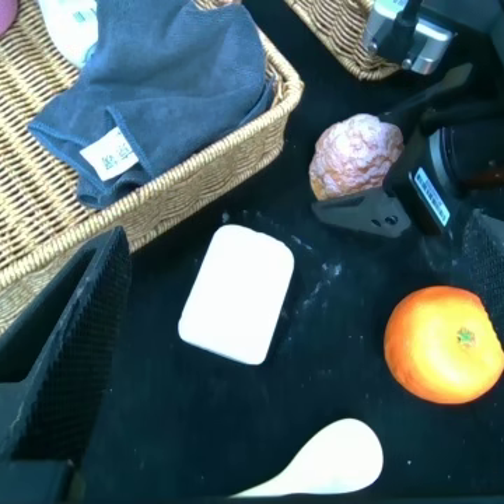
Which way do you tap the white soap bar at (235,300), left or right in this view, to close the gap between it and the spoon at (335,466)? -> right
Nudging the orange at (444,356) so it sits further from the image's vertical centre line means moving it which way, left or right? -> right
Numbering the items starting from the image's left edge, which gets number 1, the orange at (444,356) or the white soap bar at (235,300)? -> the white soap bar
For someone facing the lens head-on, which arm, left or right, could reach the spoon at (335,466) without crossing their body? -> left
